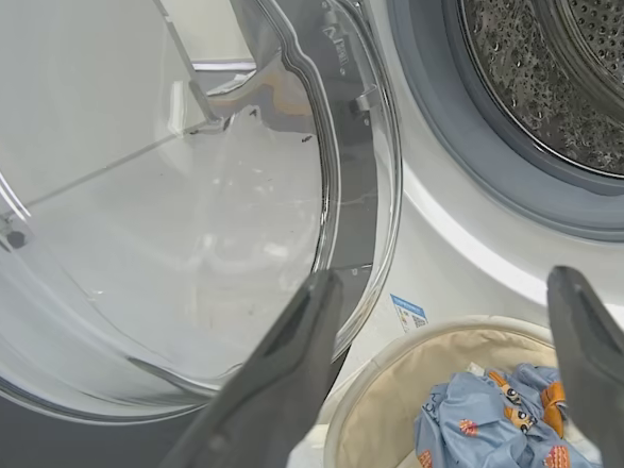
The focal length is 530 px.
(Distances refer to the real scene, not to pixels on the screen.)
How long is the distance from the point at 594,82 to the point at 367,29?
1.165 feet

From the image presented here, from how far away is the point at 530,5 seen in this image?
604mm

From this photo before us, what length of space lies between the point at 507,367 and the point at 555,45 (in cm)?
41.5

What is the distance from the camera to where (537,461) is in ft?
1.180

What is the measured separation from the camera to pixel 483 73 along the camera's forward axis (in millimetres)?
473

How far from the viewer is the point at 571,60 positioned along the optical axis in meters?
0.617

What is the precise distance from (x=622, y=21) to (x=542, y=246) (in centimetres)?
34.9

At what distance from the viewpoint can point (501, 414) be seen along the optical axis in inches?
14.71

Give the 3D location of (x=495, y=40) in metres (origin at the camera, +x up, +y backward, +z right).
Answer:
(0.232, -0.591, 0.215)

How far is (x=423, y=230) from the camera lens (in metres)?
0.527

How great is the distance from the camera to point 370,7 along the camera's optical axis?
43.5 cm

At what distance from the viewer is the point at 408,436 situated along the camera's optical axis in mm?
502

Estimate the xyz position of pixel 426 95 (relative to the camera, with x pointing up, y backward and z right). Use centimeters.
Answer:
(12.0, -44.2, 9.7)

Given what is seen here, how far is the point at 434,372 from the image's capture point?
51.1 cm

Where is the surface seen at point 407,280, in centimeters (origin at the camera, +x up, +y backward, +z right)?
(-5.5, -61.5, 11.1)
